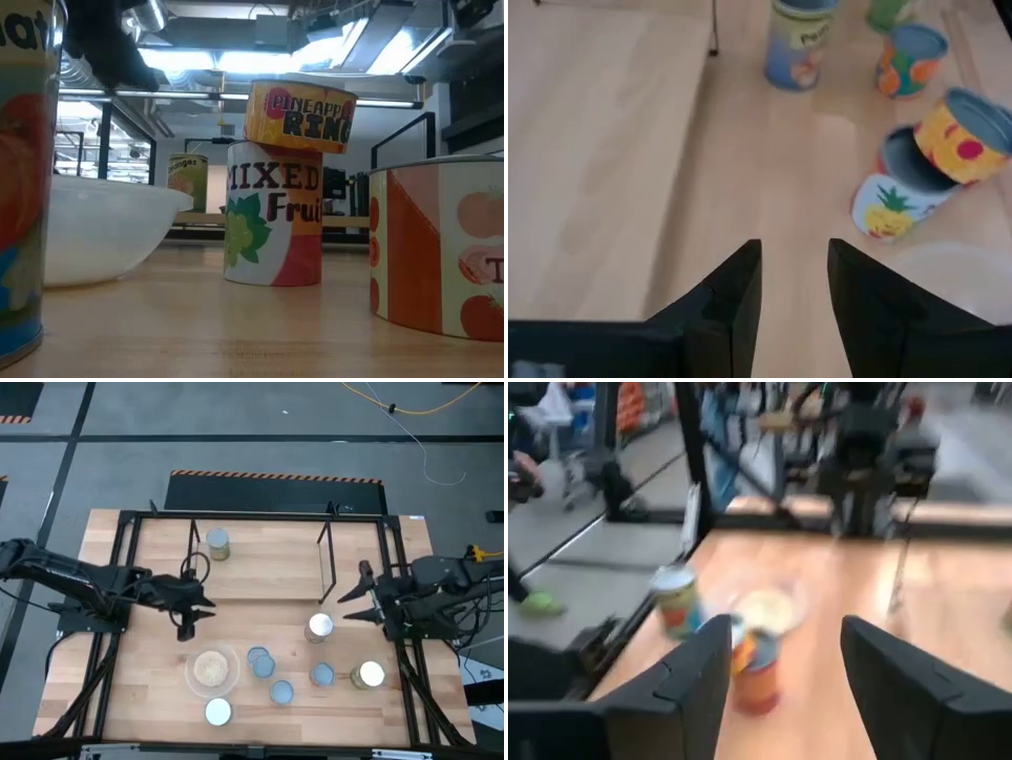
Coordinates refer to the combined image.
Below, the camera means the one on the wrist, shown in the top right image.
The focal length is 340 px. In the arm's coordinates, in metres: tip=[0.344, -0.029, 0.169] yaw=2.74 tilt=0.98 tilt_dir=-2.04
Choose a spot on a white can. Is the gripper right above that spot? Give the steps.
White can: pixel (897, 199)
Where the gripper would land: (761, 340)
Offset right in the picture ≈ 0.097 m
Offset up in the picture ≈ 0.092 m
Picture right, in the arm's axes = (cos(yaw), sin(yaw)) = (cos(2.74), sin(2.74)) = (-0.920, 0.391)
Picture up, in the arm's axes = (-sin(yaw), cos(yaw)) = (-0.391, -0.920)
Move = offset right * picture right + offset up * picture up = 0.097 * (-0.920, 0.391) + 0.092 * (-0.391, -0.920) = (-0.125, -0.047) m
New position = tip + move = (0.344, -0.029) + (-0.125, -0.047) = (0.219, -0.076) m
Length of the move = sqrt((-0.125)^2 + (-0.047)^2) = 0.134 m
Lined up (within 0.02 m)? 0.134 >= 0.02, so no
